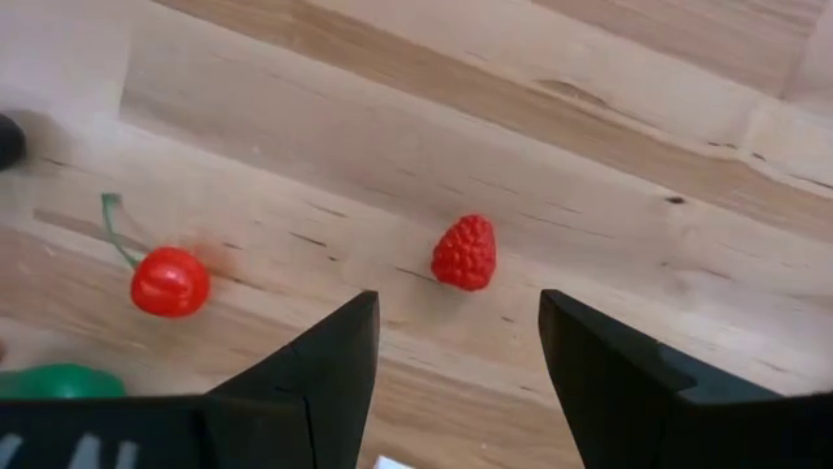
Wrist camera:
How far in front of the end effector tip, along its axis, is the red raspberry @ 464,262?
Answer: The red raspberry @ 464,262 lies ahead of the gripper tips, along the gripper axis, by 1.5 inches.
